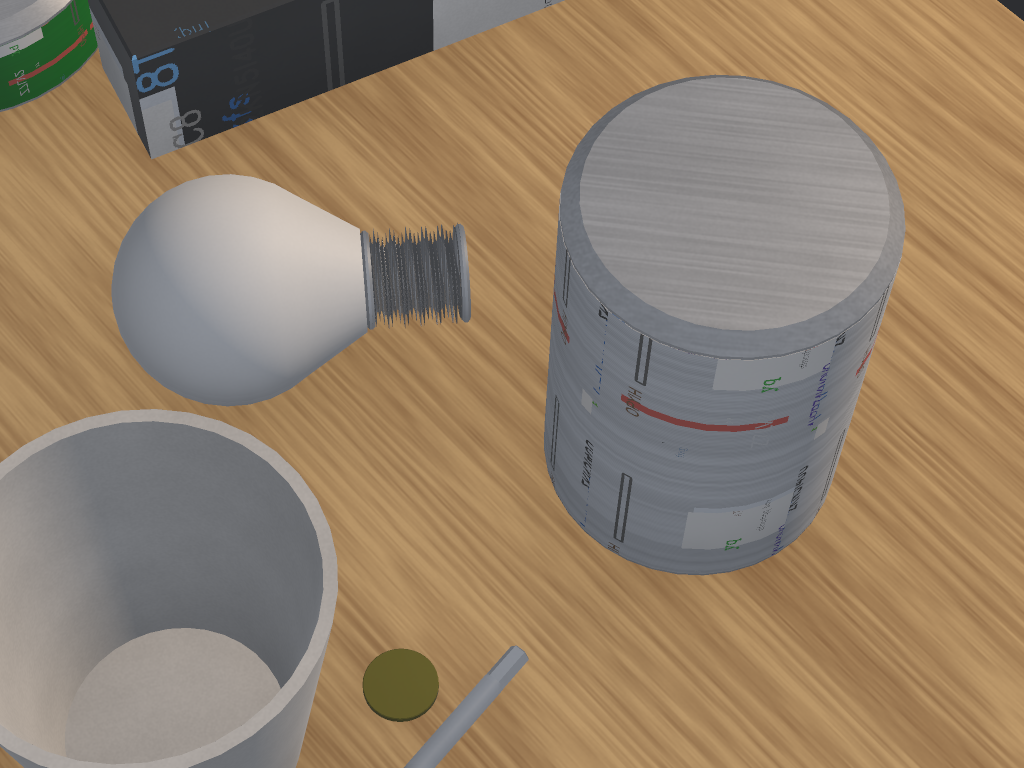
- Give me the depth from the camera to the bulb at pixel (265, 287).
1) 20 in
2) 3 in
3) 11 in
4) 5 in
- 1
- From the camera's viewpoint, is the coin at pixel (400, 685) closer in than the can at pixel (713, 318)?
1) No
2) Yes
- 1
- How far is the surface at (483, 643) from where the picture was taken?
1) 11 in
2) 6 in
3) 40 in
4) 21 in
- 4
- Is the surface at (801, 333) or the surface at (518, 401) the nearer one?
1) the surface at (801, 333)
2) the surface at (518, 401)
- 1
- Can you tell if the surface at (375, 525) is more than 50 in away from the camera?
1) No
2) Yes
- 1
